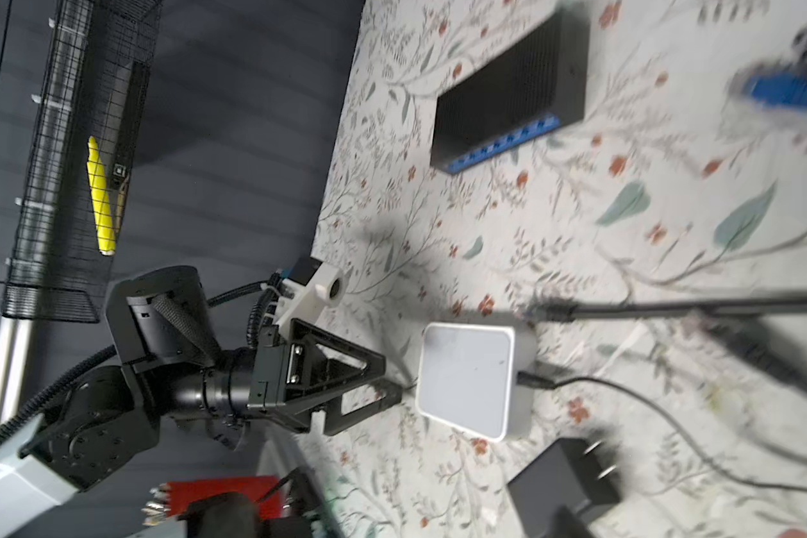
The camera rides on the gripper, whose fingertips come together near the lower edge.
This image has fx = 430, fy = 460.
Input: How far should you strafe to line up with the small white box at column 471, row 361?
Options: left: 2 in | right: 2 in
Output: right: 2 in
Input: How far should you strafe to line up with the plug?
Options: left: 3 in | right: 3 in
Output: right: 3 in
Input: Forward gap along the gripper's axis between gripper tips and the plug?
Options: 8 in | 2 in | 16 in | 4 in
Output: 4 in
Input: How far ahead of the fingertips, in the direction they point, is the small white box?
Options: 2 in | 4 in | 1 in | 7 in
Output: 7 in
